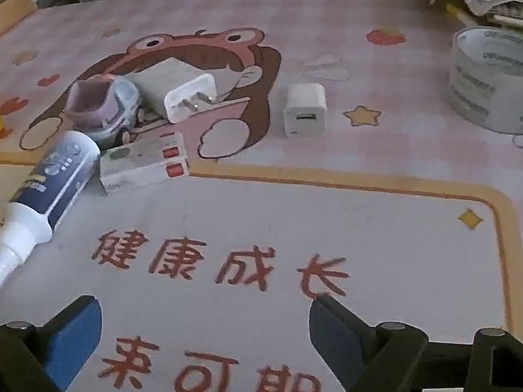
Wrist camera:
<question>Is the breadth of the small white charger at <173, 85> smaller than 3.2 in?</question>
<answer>Yes.</answer>
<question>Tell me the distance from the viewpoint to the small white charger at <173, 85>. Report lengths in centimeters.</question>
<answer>Roughly 33 cm.</answer>
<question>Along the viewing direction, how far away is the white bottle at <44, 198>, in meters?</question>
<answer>Roughly 0.26 m.</answer>
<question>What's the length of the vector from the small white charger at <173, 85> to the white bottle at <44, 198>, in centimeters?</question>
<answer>Roughly 13 cm.</answer>
